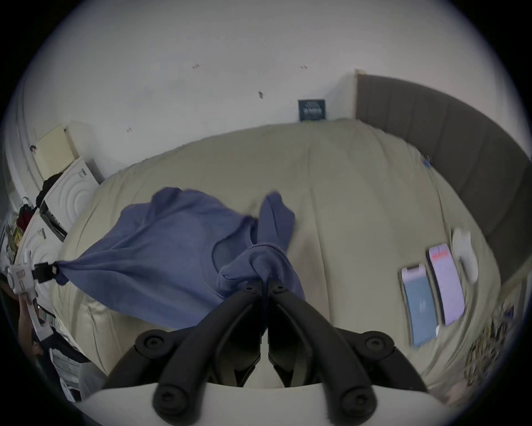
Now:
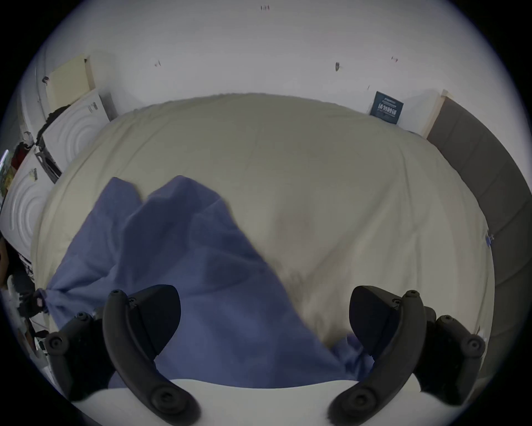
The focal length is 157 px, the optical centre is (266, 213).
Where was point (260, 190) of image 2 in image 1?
[208, 192]
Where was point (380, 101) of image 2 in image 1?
[303, 106]
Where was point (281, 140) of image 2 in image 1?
[220, 165]
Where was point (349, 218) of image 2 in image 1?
[254, 189]
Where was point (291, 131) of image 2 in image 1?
[227, 158]
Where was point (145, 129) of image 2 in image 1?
[136, 182]
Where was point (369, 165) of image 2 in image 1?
[276, 158]
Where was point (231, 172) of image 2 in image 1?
[193, 190]
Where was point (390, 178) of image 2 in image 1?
[291, 160]
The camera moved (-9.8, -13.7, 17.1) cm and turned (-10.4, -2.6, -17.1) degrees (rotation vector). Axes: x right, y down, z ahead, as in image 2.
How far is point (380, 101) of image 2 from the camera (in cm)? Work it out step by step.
Match in image 1: (303, 106)
Lens distortion: too large to triangulate
Depth by eye ≈ 51.7 cm
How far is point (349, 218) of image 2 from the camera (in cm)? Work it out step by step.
Match in image 1: (254, 189)
Lens distortion: too large to triangulate
Depth by eye ≈ 19.8 cm
